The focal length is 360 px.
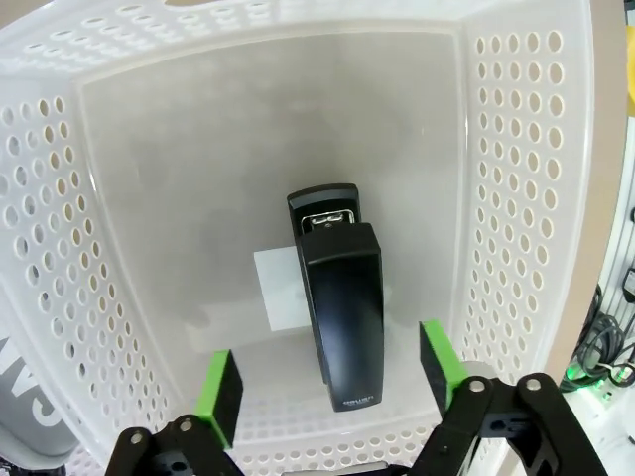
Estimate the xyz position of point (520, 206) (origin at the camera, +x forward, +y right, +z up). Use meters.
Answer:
(0.138, 0.087, 0.016)

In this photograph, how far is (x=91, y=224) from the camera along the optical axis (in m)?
0.151

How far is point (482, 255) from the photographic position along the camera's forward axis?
0.175 meters

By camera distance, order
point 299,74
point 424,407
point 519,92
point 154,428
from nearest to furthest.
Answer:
point 519,92, point 299,74, point 154,428, point 424,407

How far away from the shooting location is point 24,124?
101 millimetres

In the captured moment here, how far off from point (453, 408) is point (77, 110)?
0.627 ft

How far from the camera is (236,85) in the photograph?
0.468 ft

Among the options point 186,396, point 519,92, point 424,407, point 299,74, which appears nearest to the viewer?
point 519,92

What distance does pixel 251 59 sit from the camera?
5.46 inches

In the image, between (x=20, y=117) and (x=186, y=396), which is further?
(x=186, y=396)

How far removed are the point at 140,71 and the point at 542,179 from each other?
0.572 feet

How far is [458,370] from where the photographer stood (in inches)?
4.24

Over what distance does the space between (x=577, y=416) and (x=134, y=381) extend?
0.625 meters

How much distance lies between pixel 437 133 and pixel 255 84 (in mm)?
88

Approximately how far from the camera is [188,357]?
0.199m

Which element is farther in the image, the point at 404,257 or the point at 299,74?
the point at 404,257

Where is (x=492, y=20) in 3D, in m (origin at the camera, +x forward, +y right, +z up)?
(0.116, 0.072, 0.092)

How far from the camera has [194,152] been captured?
0.499ft

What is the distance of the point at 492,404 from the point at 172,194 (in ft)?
0.509

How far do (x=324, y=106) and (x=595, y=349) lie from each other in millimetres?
553

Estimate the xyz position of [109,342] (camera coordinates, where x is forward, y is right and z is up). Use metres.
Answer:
(0.153, -0.103, -0.049)

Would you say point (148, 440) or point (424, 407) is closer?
point (148, 440)

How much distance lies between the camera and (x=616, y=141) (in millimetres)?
176
